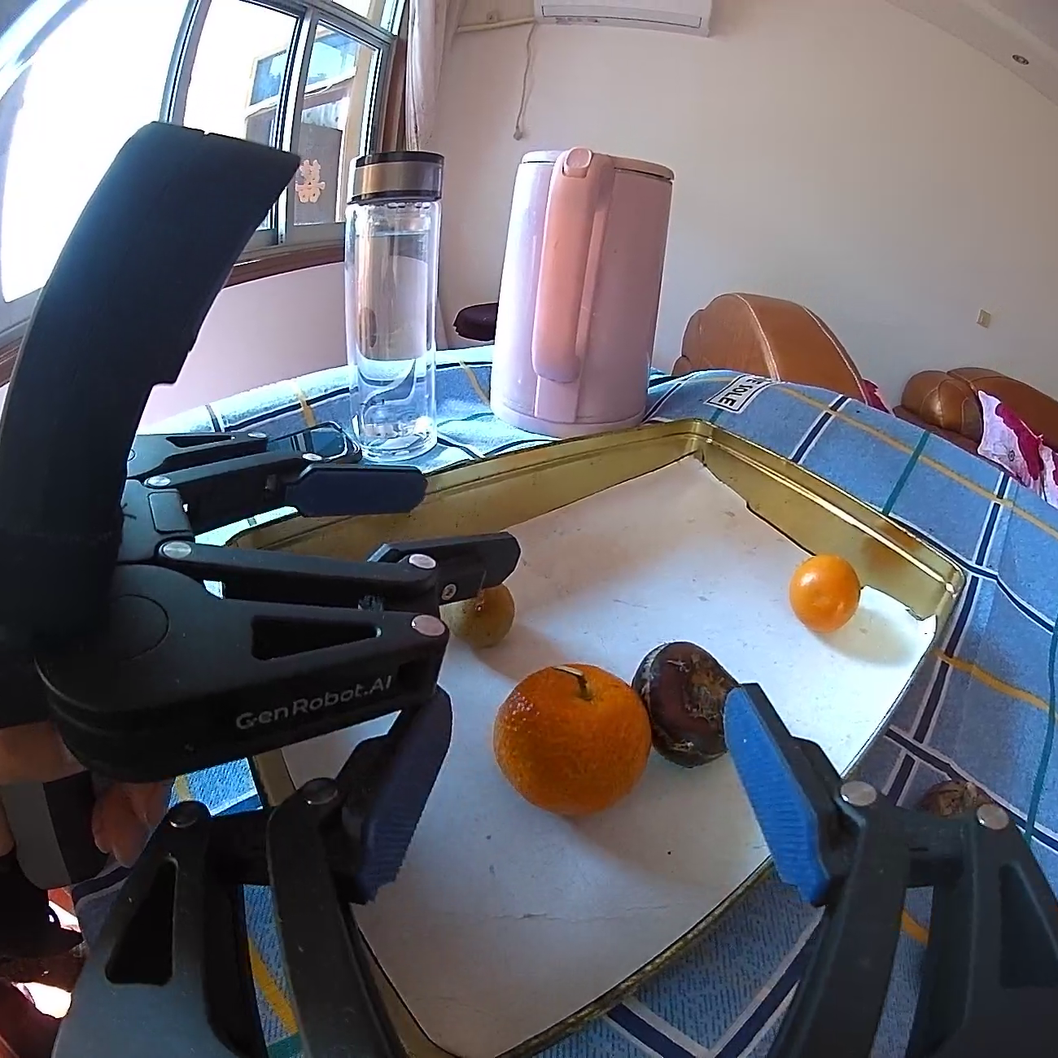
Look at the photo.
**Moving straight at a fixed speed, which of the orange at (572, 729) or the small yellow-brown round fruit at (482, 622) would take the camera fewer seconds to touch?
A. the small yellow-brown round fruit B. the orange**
B

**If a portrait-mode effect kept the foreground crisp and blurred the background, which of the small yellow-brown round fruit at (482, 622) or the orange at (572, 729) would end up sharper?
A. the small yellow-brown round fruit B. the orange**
B

